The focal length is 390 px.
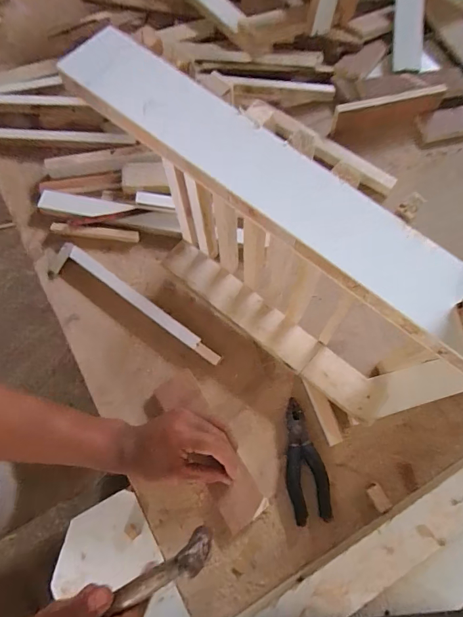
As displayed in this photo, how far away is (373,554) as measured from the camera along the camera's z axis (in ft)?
1.301

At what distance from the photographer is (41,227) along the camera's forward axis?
62.5 cm

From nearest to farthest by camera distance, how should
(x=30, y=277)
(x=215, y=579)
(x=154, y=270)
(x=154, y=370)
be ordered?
1. (x=215, y=579)
2. (x=154, y=370)
3. (x=154, y=270)
4. (x=30, y=277)

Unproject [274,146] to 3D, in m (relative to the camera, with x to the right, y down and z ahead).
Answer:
(0.030, -0.104, 0.261)

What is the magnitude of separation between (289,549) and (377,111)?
650mm

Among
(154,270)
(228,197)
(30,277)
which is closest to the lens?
(228,197)

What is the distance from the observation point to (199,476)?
0.436 meters

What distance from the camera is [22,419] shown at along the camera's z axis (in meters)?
0.414

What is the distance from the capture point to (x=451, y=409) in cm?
48.3

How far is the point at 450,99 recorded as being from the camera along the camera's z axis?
63.5 centimetres

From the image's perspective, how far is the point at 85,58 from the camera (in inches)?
11.75

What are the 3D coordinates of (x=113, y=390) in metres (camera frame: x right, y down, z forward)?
(-0.153, 0.111, 0.530)

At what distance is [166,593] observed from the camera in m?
0.431

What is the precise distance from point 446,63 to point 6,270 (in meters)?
1.452

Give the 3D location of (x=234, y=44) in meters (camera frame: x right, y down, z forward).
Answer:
(0.009, -0.447, 0.702)

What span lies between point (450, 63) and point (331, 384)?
0.619 m

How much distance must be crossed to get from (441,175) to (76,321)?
61.3cm

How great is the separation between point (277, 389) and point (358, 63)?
1.945 feet

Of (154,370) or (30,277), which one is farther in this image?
(30,277)

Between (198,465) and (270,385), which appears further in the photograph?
(270,385)

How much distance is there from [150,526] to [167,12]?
0.875 metres

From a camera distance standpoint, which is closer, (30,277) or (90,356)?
(90,356)

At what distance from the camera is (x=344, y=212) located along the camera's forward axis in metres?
0.254
